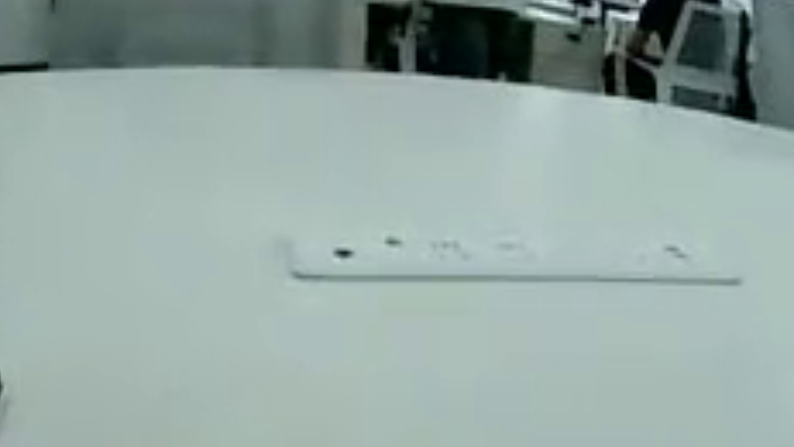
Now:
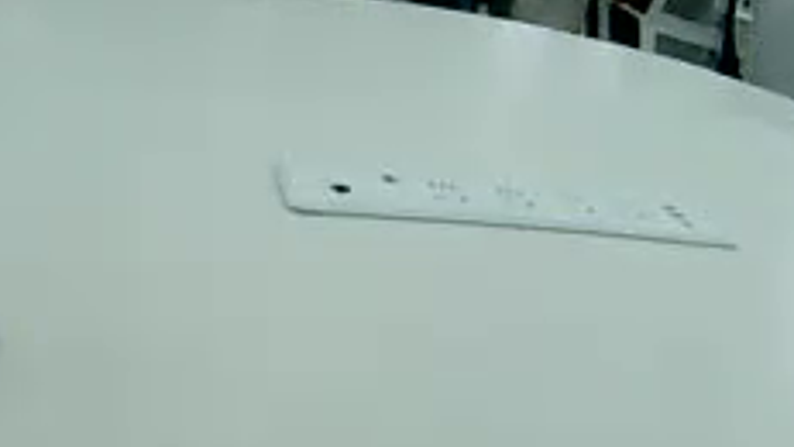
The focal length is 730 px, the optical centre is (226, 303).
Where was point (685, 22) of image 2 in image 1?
[700, 71]
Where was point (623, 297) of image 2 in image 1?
[627, 337]
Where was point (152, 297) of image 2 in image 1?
[161, 359]
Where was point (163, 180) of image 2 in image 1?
[174, 253]
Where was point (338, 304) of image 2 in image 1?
[340, 359]
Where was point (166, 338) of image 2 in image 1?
[173, 396]
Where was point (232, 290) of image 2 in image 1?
[237, 351]
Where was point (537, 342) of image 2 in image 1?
[538, 384]
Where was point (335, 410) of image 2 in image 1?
out of view
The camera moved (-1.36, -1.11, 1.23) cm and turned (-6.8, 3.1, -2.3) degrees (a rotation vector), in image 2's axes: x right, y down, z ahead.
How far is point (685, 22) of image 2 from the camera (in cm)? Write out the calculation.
In image 1: (700, 71)
Lens distortion: too large to triangulate
Depth by eye ≈ 240.9 cm
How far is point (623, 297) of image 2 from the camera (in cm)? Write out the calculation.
In image 1: (627, 337)
Lens distortion: too large to triangulate
Depth by eye ≈ 31.1 cm
